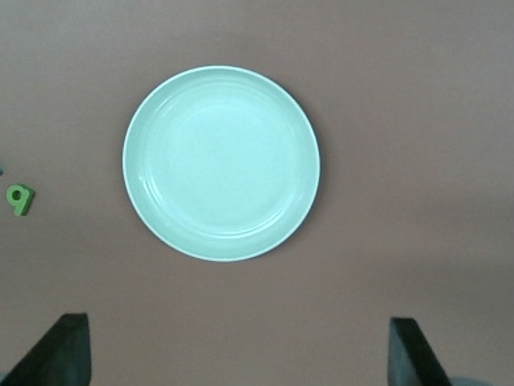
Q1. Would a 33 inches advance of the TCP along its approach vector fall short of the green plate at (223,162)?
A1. nope

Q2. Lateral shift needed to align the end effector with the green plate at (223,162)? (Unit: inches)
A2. left 1.6 inches

